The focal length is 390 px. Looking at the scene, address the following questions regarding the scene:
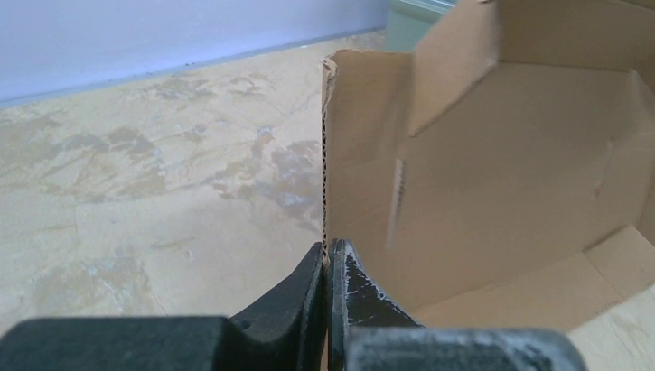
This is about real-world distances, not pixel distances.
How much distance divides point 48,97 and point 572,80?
50.5cm

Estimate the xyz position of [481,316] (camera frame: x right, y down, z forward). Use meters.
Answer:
(0.123, 0.104, 0.300)

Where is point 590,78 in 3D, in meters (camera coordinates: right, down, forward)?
(0.189, -0.077, 0.264)

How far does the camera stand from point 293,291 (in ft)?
0.32

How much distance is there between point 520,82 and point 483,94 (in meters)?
0.03

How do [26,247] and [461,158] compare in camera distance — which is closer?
[461,158]

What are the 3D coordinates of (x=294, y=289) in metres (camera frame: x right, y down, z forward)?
(-0.008, 0.027, 0.101)

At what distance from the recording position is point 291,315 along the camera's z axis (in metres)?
0.08

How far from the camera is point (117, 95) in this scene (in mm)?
448

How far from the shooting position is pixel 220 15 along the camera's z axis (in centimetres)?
51.4

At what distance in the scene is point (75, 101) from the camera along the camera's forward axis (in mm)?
432

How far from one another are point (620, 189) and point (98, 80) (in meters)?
0.58

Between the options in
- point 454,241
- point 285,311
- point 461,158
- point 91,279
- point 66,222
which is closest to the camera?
point 285,311

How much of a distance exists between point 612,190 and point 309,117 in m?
0.32

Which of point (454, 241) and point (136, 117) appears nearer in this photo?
point (454, 241)

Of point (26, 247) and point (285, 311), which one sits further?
point (26, 247)

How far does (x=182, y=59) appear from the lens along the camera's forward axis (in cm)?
52.4

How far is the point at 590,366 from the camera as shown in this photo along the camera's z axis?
30.5 centimetres

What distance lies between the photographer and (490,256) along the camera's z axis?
11.66 inches

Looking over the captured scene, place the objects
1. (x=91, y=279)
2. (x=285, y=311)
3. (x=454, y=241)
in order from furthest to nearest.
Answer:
(x=91, y=279), (x=454, y=241), (x=285, y=311)

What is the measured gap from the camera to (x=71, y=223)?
335 millimetres

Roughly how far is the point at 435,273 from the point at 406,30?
34.6 centimetres

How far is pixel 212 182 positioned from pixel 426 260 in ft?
0.73
